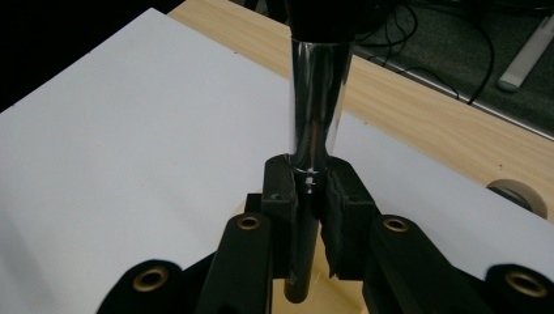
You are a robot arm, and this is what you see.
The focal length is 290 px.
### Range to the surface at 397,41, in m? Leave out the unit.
1.311

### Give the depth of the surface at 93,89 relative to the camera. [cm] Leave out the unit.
38.7

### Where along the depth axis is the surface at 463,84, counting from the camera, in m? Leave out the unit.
1.148

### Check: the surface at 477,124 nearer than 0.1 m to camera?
No

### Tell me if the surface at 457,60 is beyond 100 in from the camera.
No

